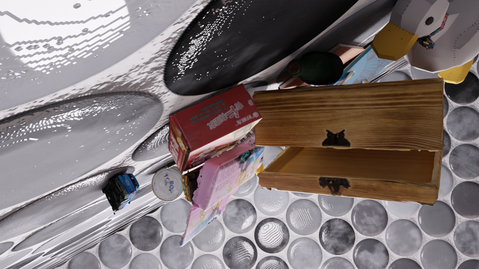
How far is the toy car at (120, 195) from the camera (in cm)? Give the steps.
Edge pixels: (107, 199), (137, 180)
Physical size ≈ 6.8 cm
Apparent size = √((137 − 107)² + (199 − 180)²) = 36 px
Focal length ≈ 340 px
Depth = focal length × physical size ÷ apparent size = 340 × 6.8 ÷ 36 = 64.2 cm
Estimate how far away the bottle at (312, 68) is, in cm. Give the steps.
Edge pixels: (286, 67), (344, 67)
Physical size ≈ 8.9 cm
Apparent size = 344 − 286 = 58 px
Depth = focal length × physical size ÷ apparent size = 340 × 8.9 ÷ 58 = 52.2 cm
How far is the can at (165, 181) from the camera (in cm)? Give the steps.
Edge pixels: (167, 167), (167, 201)
Physical size ≈ 8.4 cm
Apparent size = 201 − 167 = 34 px
Depth = focal length × physical size ÷ apparent size = 340 × 8.4 ÷ 34 = 84.0 cm
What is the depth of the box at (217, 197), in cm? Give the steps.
Edge pixels: (264, 146), (180, 243)
Physical size ≈ 23.4 cm
Apparent size = √((264 − 180)² + (243 − 146)²) = 128 px
Depth = focal length × physical size ÷ apparent size = 340 × 23.4 ÷ 128 = 62.2 cm
